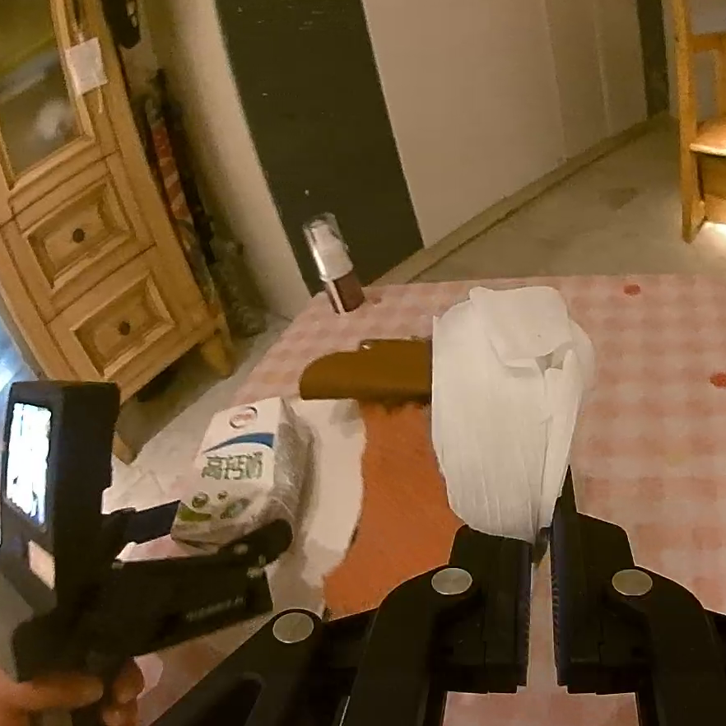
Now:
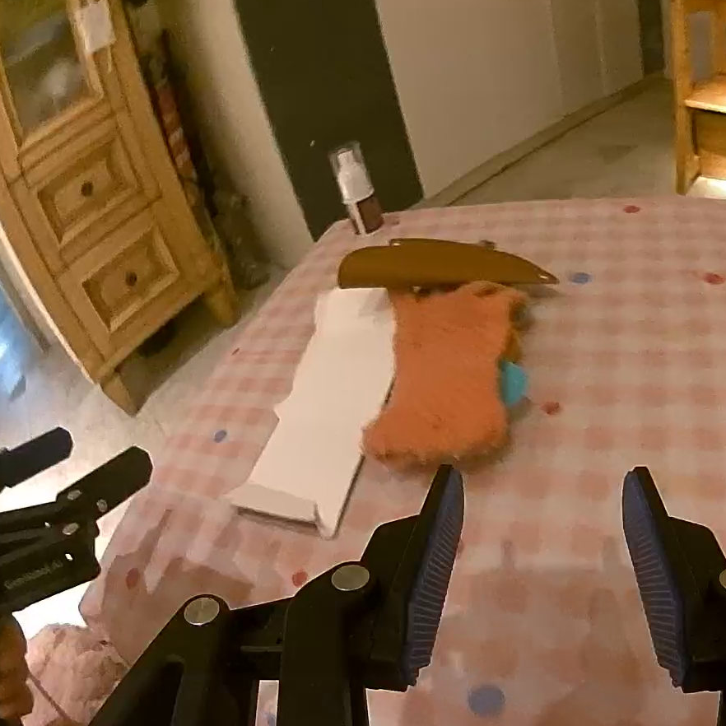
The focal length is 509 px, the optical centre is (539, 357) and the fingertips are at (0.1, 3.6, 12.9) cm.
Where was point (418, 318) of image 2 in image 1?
[389, 435]
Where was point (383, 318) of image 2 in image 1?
[353, 429]
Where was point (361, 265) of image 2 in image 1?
[326, 375]
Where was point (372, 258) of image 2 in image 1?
[338, 366]
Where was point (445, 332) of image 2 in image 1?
[418, 456]
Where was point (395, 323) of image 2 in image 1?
[364, 438]
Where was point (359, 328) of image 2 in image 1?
[328, 437]
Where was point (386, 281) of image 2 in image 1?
[353, 393]
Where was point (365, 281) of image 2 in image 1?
[329, 394]
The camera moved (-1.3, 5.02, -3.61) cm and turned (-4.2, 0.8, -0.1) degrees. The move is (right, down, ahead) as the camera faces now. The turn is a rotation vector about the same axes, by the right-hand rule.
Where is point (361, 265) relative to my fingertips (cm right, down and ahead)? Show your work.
Same point in image 1: (326, 375)
Lens distortion: too large to triangulate
Estimated depth ≈ 31.4 cm
Right of the camera ≈ -11.6 cm
Down from the camera ≈ -6.0 cm
From the fingertips = (right, down, depth) − fingertips = (-11.6, -6.0, 31.4) − (0.1, 3.6, 12.9) = (-11.7, -9.6, 18.5) cm
Between the fingers? no
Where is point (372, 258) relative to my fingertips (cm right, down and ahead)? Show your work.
Same point in image 1: (338, 366)
Lens distortion: too large to triangulate
Estimated depth ≈ 31.8 cm
Right of the camera ≈ -11.0 cm
Down from the camera ≈ -6.6 cm
From the fingertips = (right, down, depth) − fingertips = (-11.0, -6.6, 31.8) − (0.1, 3.6, 12.9) = (-11.1, -10.2, 18.9) cm
Between the fingers? no
